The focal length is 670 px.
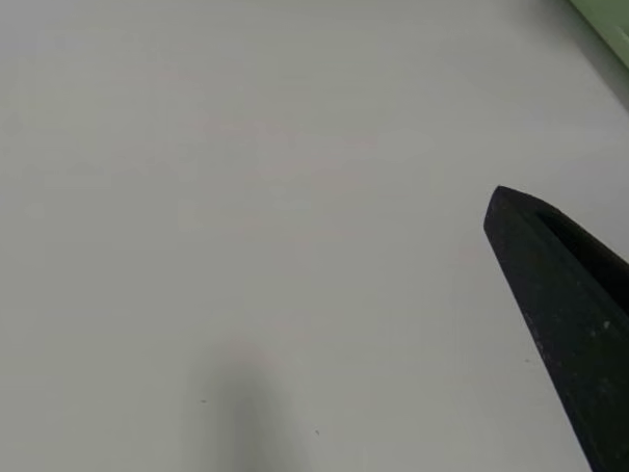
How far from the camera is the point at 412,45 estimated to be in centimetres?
34.7

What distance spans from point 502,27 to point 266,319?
0.749 ft

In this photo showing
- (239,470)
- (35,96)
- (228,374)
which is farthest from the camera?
(35,96)

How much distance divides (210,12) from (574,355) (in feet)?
0.989

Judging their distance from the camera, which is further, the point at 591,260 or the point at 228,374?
the point at 228,374

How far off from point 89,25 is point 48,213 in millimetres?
143

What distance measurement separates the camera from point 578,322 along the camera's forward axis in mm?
104

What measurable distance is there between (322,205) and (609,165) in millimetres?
119

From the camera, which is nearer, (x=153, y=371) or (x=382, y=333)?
(x=153, y=371)

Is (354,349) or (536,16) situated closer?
(354,349)

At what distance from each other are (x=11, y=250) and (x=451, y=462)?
0.158 metres

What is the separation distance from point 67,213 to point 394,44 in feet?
0.625

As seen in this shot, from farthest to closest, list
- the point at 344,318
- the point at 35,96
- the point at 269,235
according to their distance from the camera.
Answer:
the point at 35,96 → the point at 269,235 → the point at 344,318

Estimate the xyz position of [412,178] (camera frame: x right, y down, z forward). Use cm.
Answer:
(3.7, -2.3, 27.6)

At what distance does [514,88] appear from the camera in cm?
32.7

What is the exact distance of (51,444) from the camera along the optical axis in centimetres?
17.9

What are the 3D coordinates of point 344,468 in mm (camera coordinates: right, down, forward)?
(7, 63, 188)

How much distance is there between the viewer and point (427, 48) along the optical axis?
1.138ft

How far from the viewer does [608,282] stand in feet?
0.345

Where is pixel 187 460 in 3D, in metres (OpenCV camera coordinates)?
(-0.035, 0.062, 0.182)

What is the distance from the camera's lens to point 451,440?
0.651 ft

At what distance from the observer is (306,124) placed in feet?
0.965

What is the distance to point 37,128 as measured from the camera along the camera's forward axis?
0.274m
